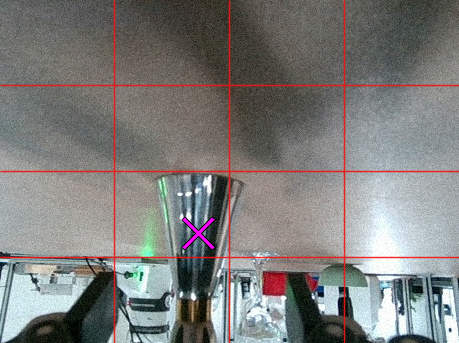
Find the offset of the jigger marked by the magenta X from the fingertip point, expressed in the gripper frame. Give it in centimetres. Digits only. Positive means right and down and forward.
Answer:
(+0, -3, +0)
